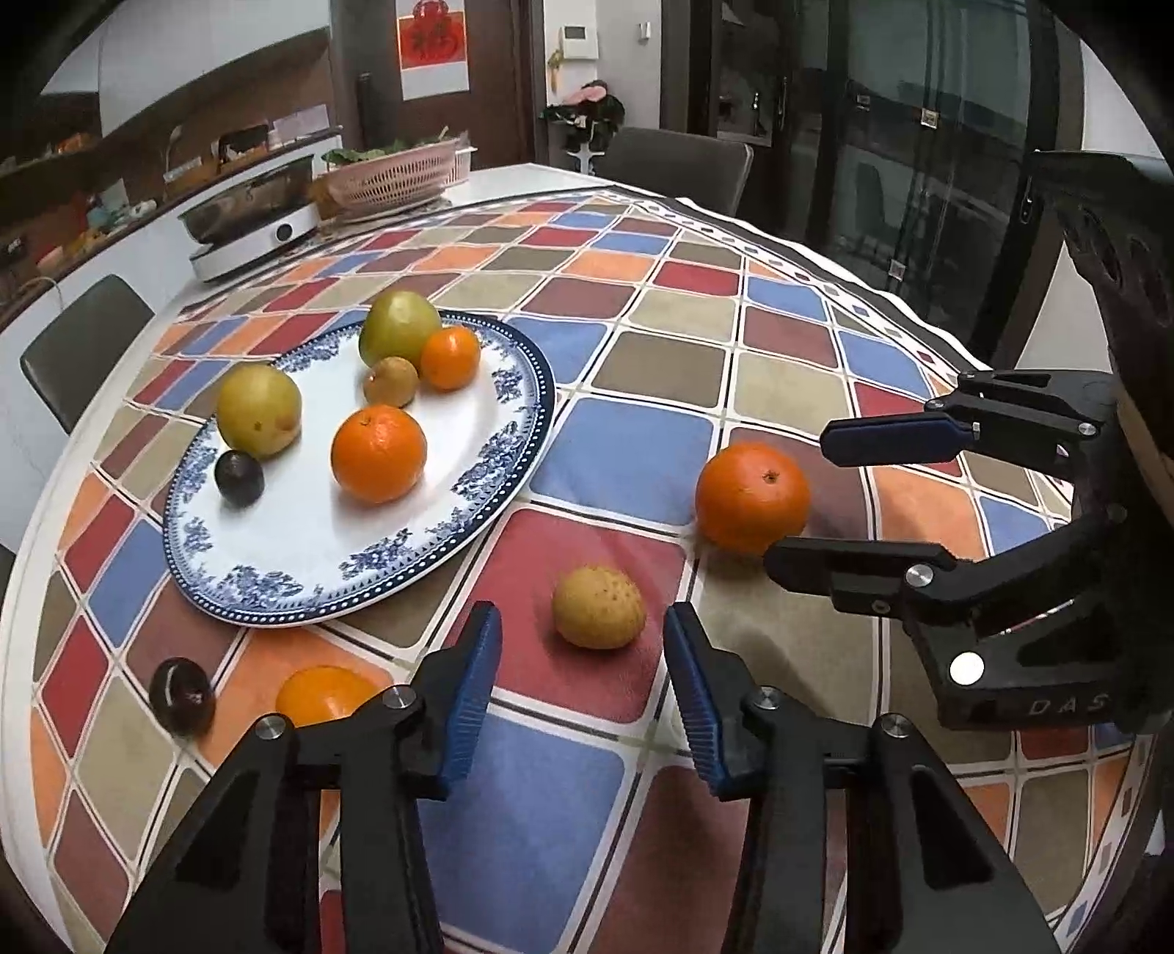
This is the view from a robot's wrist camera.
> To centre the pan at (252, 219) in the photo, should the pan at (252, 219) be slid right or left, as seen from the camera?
right
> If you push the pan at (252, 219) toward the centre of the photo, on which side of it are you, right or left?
left
